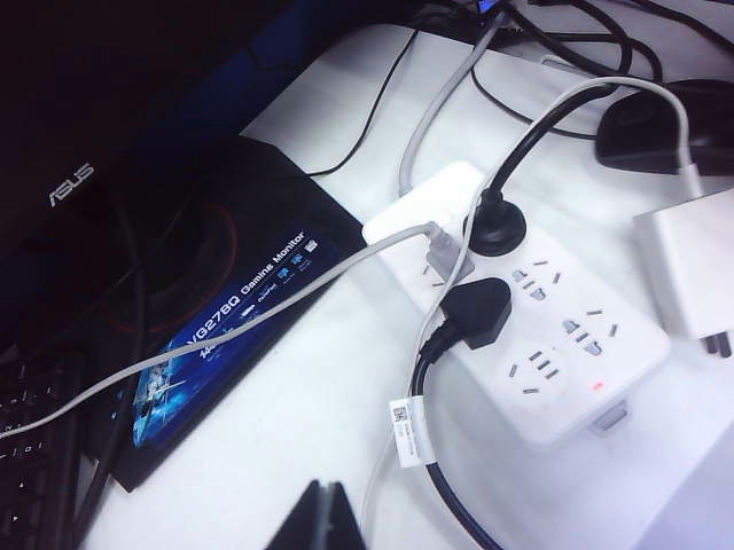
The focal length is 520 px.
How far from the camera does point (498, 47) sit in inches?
18.09

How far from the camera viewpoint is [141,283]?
0.340 m

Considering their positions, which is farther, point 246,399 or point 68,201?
point 246,399

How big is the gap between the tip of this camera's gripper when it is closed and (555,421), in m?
0.196

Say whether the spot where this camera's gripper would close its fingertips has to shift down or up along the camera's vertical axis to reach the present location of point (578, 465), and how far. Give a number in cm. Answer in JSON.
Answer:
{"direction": "down", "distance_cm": 6.1}

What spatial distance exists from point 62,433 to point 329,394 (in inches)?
6.99

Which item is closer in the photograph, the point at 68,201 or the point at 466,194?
the point at 68,201

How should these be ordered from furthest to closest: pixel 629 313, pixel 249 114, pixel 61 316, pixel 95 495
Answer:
pixel 249 114 > pixel 61 316 > pixel 95 495 > pixel 629 313

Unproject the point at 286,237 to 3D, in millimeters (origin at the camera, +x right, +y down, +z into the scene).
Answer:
(-68, -29, 392)

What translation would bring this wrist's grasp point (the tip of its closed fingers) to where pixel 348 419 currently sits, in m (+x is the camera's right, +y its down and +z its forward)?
(-0.008, 0.051, 0.226)

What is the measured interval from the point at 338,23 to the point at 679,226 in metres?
0.379

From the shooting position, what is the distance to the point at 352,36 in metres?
0.514

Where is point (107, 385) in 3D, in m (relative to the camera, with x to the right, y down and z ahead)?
(-0.177, 0.072, 0.345)

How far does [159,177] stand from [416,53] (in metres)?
0.252

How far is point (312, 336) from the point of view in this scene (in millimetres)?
359

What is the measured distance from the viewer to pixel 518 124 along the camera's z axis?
0.401m

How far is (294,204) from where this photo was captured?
408 mm

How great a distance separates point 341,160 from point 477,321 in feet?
0.696

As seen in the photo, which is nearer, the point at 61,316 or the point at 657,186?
the point at 657,186

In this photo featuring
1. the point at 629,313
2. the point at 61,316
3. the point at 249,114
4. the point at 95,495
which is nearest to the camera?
the point at 629,313

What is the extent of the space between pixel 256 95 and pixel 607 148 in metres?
0.303

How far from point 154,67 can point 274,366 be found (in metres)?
0.195

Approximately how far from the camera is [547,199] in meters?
0.362

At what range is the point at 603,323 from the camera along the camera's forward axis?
0.279m

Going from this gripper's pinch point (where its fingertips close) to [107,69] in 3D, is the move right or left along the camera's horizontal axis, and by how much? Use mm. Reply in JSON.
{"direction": "left", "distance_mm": 126}

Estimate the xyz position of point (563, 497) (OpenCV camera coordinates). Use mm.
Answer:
(95, 113, 267)

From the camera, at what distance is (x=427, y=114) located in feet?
1.401
